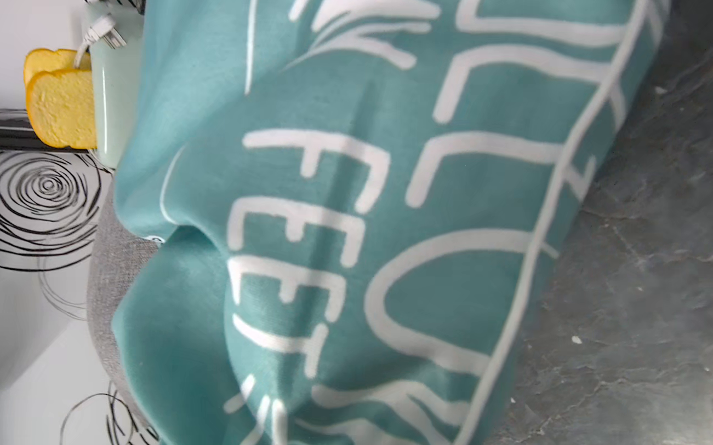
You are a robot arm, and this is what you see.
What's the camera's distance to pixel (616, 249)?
18.0 cm, roughly.

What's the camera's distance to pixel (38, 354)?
66.6 cm, roughly.

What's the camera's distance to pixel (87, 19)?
53.5 cm, roughly.

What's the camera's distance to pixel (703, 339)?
15.6 cm, roughly.

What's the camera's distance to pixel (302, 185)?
9.2 cm, roughly.

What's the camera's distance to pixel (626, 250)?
17.7 cm, roughly.

